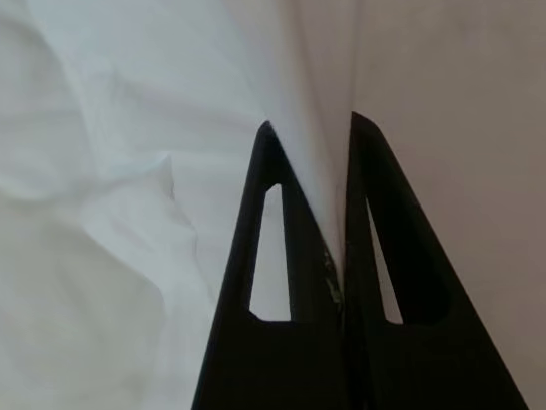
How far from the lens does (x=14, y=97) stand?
410mm

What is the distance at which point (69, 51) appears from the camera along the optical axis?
0.409 m

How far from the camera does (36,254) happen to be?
1.303 ft

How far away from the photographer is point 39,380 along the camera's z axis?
38.8 cm

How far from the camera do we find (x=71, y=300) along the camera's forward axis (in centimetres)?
39.4

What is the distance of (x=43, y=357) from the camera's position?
389 mm

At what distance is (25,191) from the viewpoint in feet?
1.320

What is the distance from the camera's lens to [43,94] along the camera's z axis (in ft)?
1.347
